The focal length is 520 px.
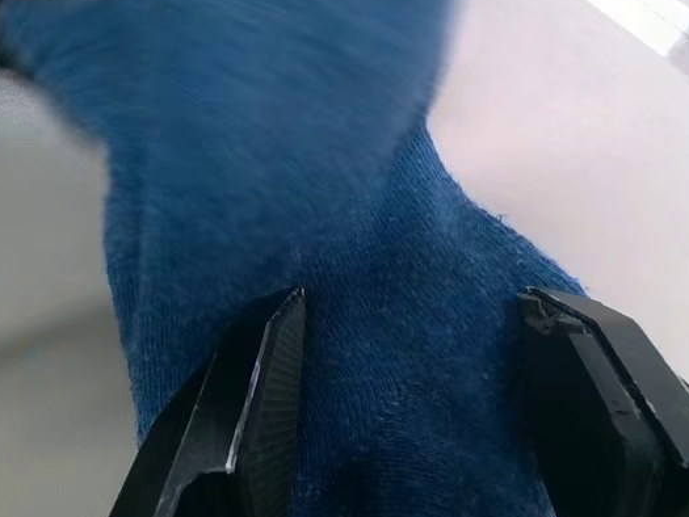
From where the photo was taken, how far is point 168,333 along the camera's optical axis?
9.1 centimetres

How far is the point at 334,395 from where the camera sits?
0.09 meters

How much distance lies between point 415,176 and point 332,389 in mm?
47

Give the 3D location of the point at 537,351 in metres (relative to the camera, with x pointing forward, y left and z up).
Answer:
(0.086, -0.033, -0.016)

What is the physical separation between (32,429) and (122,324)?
0.083 ft

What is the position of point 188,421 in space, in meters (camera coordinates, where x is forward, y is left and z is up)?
(0.065, 0.019, -0.020)

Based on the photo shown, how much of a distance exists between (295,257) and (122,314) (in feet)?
0.11

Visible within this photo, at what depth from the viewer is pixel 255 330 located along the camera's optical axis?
0.08 m

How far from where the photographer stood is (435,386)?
95 millimetres

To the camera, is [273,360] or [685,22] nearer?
[273,360]

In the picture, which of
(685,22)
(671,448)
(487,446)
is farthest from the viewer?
(685,22)

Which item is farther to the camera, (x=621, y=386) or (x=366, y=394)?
(x=366, y=394)

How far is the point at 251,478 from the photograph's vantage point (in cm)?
6.3

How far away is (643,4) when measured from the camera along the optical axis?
0.837ft

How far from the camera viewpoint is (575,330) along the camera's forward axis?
0.07 meters

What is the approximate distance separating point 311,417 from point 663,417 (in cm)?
5.5

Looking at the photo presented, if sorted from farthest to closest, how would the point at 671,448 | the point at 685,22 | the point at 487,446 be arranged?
the point at 685,22 → the point at 487,446 → the point at 671,448

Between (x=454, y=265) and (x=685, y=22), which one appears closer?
(x=454, y=265)

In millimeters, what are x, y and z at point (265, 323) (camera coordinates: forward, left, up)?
(79, 12, -10)

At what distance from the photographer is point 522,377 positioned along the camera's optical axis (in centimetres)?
9.3

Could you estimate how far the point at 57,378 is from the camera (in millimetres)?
97

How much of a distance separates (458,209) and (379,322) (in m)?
0.03

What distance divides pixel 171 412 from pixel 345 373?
0.04 metres
